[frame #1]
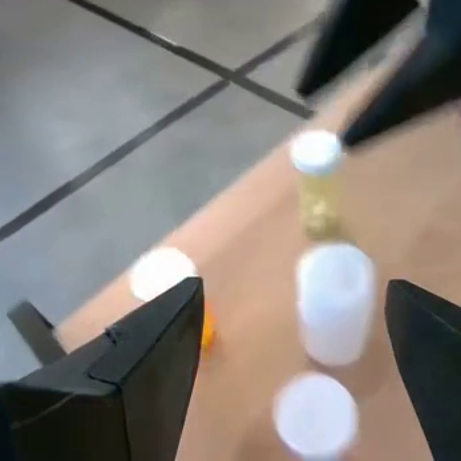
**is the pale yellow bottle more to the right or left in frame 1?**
right

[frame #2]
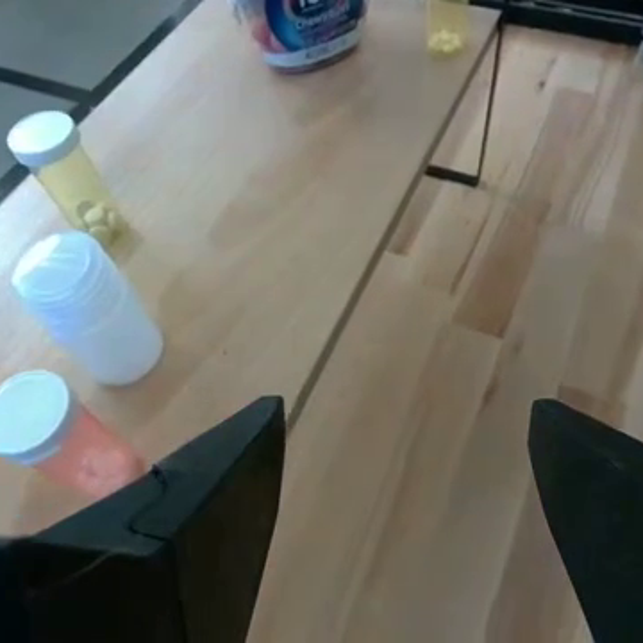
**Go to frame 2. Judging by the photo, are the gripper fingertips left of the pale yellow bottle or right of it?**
right

